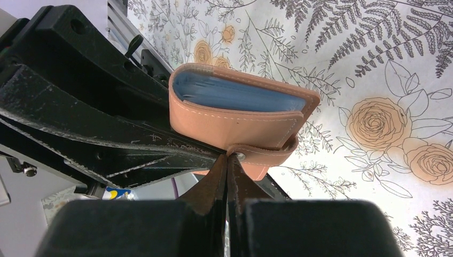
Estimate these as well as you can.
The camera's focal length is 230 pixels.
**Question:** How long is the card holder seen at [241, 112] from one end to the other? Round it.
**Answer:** Roughly 3 inches.

